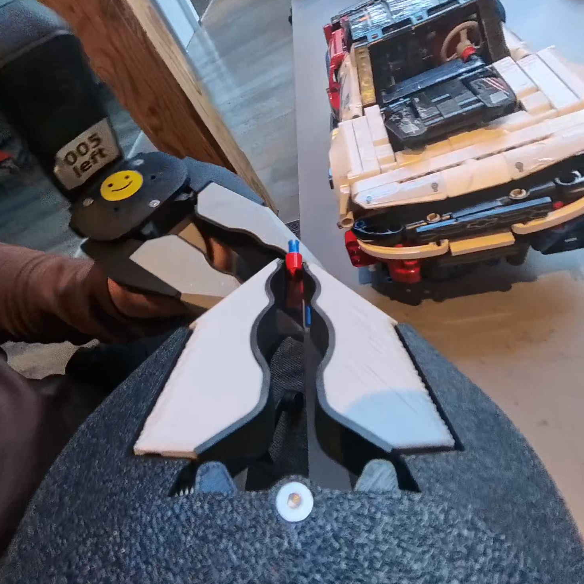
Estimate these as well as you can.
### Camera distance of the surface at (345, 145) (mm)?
175 mm.

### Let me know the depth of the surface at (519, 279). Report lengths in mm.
170 mm.

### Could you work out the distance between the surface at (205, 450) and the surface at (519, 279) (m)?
0.180 m.

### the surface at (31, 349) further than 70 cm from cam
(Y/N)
Y.

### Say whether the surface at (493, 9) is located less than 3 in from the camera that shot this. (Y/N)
N.

